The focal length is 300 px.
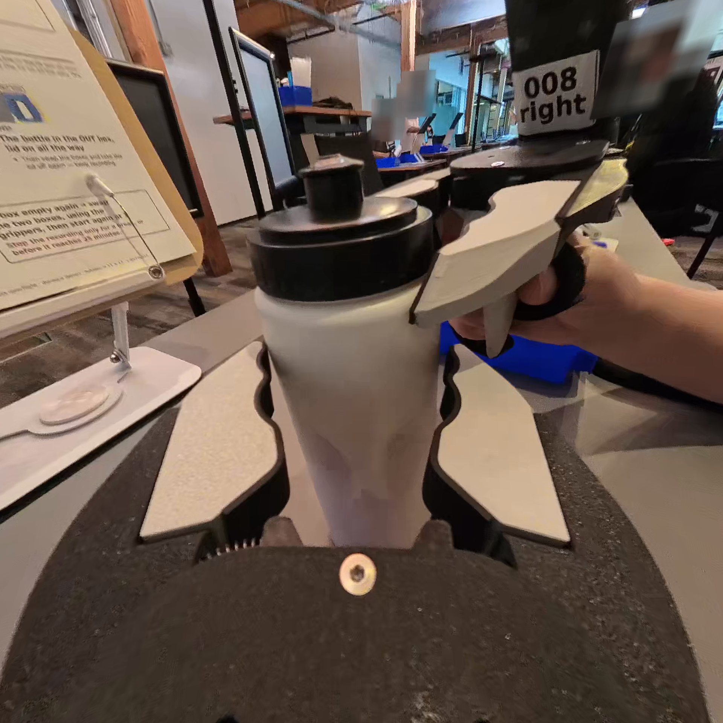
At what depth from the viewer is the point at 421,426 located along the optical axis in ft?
0.42

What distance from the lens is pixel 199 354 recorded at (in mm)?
428

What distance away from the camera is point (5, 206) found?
0.23 metres

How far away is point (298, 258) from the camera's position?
0.282 feet

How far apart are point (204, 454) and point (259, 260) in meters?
0.06

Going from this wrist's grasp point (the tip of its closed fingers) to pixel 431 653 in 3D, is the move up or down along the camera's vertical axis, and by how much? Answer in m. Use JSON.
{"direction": "down", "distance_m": 0.048}

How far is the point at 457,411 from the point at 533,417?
0.02 metres

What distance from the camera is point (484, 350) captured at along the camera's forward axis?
0.21 meters

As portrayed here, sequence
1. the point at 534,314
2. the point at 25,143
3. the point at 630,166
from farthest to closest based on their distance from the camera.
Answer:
the point at 630,166
the point at 25,143
the point at 534,314

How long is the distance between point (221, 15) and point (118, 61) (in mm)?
5378

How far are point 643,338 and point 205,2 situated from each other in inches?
83.56

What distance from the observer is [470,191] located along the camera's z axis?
156mm

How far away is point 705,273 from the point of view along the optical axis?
2.18m

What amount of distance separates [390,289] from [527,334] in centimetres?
15.2

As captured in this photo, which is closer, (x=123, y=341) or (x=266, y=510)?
(x=266, y=510)

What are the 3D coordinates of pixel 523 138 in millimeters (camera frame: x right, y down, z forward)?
(92, -127, 172)

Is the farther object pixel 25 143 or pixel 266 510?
pixel 25 143

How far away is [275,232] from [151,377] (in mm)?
384

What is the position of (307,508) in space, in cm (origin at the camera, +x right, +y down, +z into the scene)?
(-4.1, 11.3, 23.3)

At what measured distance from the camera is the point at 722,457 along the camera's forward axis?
0.25m

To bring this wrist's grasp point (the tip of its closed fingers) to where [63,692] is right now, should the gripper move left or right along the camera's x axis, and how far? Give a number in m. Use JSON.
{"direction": "left", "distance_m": 0.039}

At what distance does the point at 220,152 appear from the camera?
450.5 centimetres

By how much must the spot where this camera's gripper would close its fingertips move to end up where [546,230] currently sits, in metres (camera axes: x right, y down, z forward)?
(0.059, -0.033, -0.050)

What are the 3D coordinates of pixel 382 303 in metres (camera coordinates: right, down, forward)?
(0.006, -0.018, 0.093)

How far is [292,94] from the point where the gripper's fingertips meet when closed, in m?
2.46

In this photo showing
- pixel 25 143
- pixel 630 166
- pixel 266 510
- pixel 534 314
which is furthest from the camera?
pixel 630 166

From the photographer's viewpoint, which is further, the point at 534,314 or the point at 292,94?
the point at 292,94
